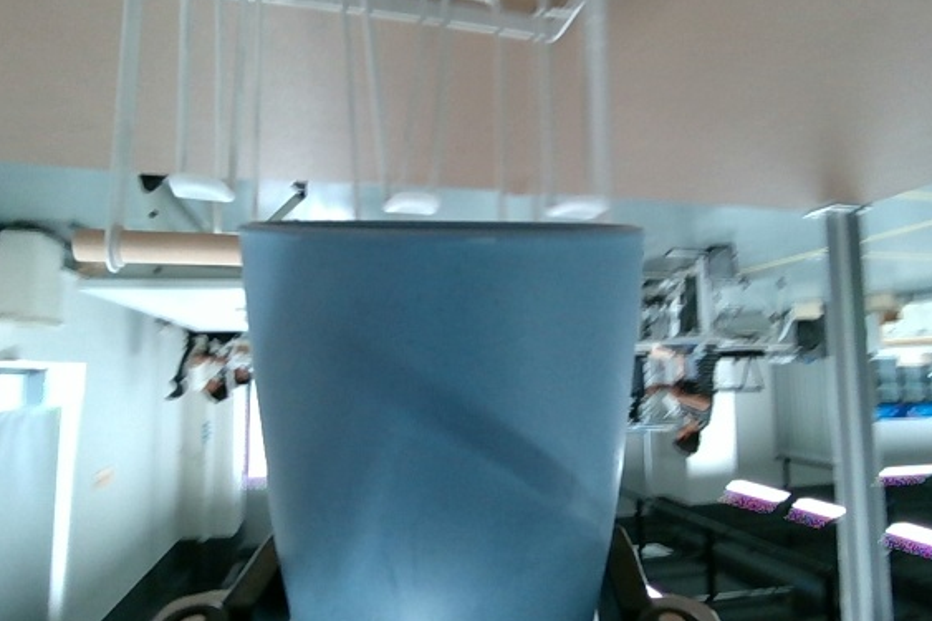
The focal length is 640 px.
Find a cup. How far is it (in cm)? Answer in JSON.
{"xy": [436, 447], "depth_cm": 10.6}
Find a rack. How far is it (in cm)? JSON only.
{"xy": [378, 2], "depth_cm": 37.0}
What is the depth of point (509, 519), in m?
0.111
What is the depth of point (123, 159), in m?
0.283
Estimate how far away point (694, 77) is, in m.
0.484
